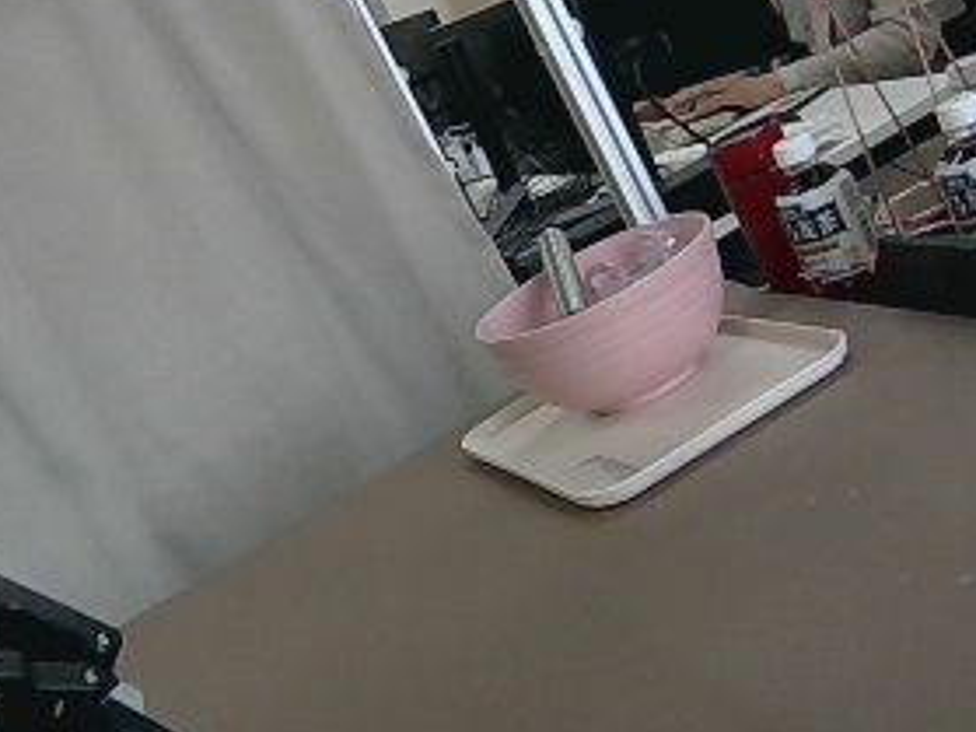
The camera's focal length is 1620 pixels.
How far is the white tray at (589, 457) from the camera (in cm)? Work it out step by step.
Real span ≈ 25.8 cm
Opposite edges: (514, 472), (844, 343)
Span in the image = sqrt((844 - 514)^2 + (472 - 343)^2) = 354 px
Depth = focal length * real span / span in the image = 1620 * 25.8 / 354 = 118.1 cm
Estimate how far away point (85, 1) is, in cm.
191.8
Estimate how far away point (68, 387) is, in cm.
192.5
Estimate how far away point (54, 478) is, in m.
1.933
